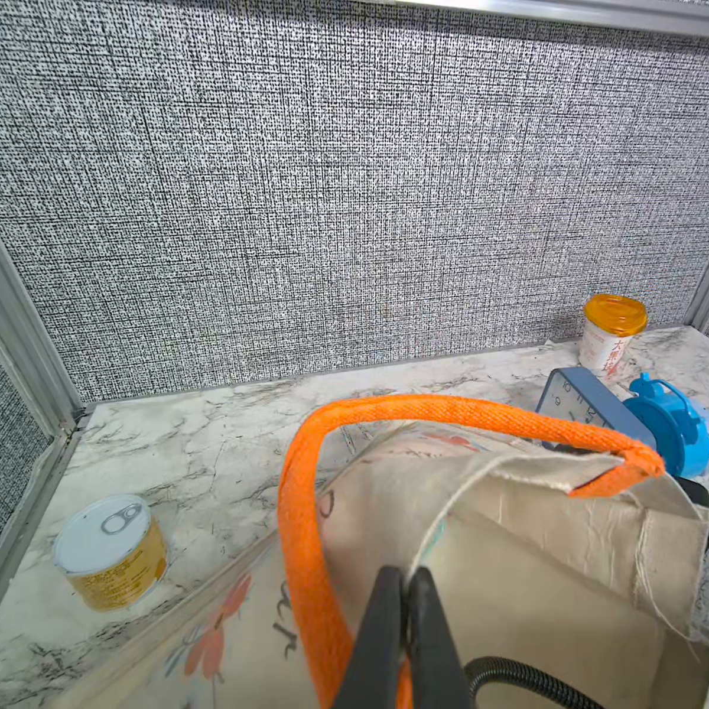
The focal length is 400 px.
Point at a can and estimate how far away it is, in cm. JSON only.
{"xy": [110, 550], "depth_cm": 33.9}
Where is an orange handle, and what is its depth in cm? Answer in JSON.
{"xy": [327, 641], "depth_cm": 9.2}
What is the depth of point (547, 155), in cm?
60.6
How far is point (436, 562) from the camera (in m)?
0.177
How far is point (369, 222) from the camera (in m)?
0.581
